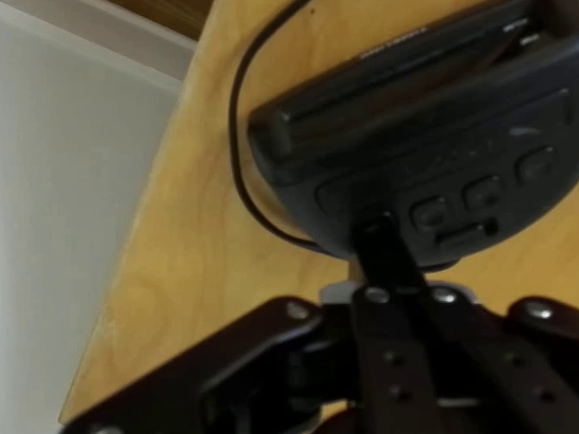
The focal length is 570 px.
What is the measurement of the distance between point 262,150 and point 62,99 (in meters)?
0.53

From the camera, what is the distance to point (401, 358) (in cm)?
9.9

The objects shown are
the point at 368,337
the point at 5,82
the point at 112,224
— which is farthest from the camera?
the point at 5,82

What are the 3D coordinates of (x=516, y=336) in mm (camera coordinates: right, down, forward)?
(42, 22, 109)

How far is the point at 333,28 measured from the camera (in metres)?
0.18

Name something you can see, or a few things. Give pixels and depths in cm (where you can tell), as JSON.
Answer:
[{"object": "visible square button", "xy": [429, 213], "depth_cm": 17.1}, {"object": "black cable", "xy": [234, 104]}, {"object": "black digital clock", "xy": [490, 148], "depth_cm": 15.9}]

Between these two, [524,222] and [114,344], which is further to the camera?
[114,344]

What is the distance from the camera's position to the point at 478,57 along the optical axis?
0.16 metres

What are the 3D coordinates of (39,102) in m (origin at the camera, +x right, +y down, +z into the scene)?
(-0.269, -0.123, 0.603)

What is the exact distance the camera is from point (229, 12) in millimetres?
174

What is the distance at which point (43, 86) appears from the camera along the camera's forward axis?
0.63 meters

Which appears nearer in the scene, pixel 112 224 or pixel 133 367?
pixel 133 367

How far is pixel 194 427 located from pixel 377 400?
0.03 meters

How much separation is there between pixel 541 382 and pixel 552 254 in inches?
5.60

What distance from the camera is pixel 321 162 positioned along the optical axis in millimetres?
161

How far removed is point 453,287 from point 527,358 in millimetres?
33

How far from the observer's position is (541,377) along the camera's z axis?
0.10m

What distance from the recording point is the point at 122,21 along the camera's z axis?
888 millimetres
